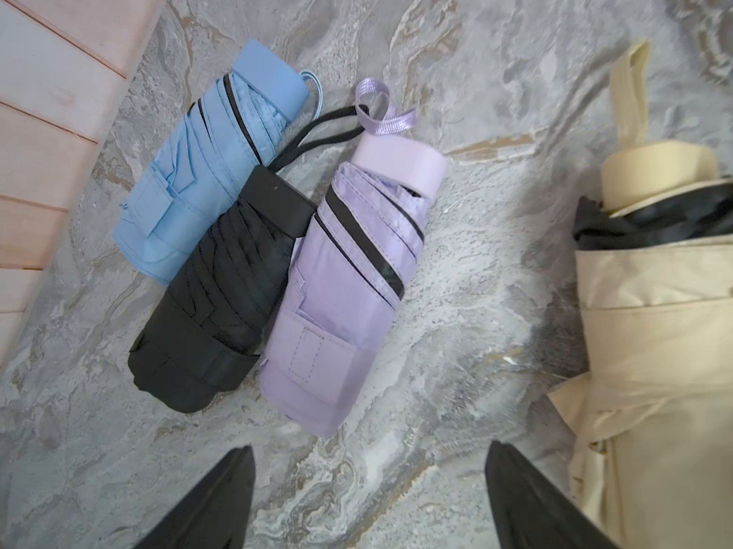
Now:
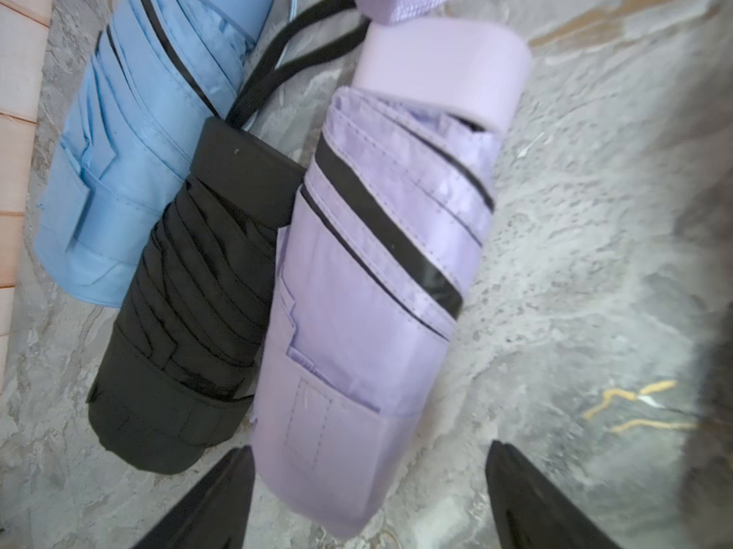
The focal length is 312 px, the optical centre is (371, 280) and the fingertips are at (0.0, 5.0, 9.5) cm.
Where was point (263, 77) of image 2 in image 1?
[295, 147]
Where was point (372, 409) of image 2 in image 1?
[347, 342]
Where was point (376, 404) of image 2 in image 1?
[349, 340]
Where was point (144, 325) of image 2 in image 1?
[192, 293]
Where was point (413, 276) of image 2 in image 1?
[377, 268]
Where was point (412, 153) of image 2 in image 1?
[381, 203]
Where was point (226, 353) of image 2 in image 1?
[248, 318]
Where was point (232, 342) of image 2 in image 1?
[253, 310]
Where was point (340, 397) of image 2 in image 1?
[329, 335]
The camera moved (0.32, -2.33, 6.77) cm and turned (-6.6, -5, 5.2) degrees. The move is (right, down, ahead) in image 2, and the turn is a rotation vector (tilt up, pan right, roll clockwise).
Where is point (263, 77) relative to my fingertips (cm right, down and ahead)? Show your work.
In image 1: (295, 147)
Lens distortion: small
Without the rotation = (295, 147) rotated by (6.6, 5, -5.2) degrees = (306, 112)
Shift in x = 306 - 263 = 43 px
Pixels from centre = 306 - 371 = -65 px
Depth = (focal length · move right - pixels from centre · move ahead) / shift = (312 · 0.32 - (-65) · 6.77) / 43 = (99.84 - (-440.05)) / 43 = 539.89 / 43 = 12.6 cm
Right of the camera ≈ -4.4 cm
Down from the camera ≈ -7.7 cm
Offset = (right, down, depth) - fingertips = (-4.4, -7.7, 12.6) - (0.0, 5.0, 9.5) = (-4.4, -12.7, 3.1) cm
If I closed now, would that point be between the fingertips? no
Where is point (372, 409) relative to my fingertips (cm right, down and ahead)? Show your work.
In image 1: (347, 342)
Lens distortion: small
Without the rotation = (347, 342) rotated by (6.6, 5, -5.2) degrees = (378, 306)
Shift in y = 306 - 409 = -103 px
Pixels from centre = 306 - 280 = 26 px
Depth = (focal length · move down - pixels from centre · move ahead) / shift = (312 · (-2.33) - 26 · 6.77) / (-103) = (-726.96 - 176.02) / (-103) = -902.98 / (-103) = 8.8 cm
Right of the camera ≈ 0.0 cm
Down from the camera ≈ 3.4 cm
Offset = (right, down, depth) - fingertips = (0.0, 3.4, 8.8) - (0.0, 5.0, 9.5) = (0.0, -1.6, -0.7) cm
If I closed now, would that point be between the fingertips? no
